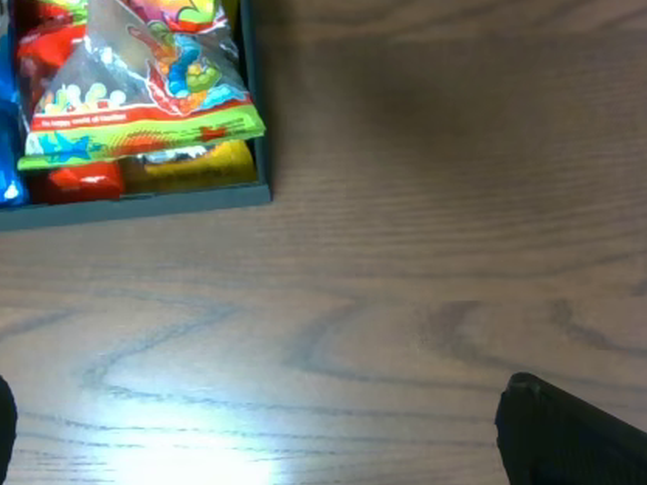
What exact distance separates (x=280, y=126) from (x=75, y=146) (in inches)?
5.43

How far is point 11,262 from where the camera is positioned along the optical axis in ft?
1.063

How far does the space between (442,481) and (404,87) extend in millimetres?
260

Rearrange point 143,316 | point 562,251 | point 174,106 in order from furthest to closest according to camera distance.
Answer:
point 562,251, point 143,316, point 174,106

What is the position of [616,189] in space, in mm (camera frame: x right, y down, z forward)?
(190, -35, 359)

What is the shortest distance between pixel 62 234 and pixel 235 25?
0.182 m

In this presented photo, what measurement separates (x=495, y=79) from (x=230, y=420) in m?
0.291

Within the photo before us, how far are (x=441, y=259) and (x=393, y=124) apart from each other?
0.096 m

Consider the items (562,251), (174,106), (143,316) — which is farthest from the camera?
(562,251)

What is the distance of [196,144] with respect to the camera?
257mm

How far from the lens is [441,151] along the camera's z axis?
35.2cm

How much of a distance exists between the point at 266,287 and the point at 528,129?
0.205m

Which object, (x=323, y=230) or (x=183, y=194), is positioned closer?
(x=183, y=194)

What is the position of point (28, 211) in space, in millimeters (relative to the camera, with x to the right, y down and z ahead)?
(-159, -17, 251)

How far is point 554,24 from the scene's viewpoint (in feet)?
1.190

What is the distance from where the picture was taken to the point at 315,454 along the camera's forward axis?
1.095 feet

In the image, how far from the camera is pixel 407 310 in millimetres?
344

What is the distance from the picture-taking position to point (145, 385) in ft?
1.073

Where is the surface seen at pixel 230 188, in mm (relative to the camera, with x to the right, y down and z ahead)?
(-49, -29, 260)

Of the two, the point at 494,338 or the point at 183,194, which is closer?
the point at 183,194

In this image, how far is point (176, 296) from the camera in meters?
0.332

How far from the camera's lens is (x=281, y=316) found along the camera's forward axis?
1.106 feet

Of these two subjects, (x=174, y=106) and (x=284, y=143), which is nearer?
(x=174, y=106)
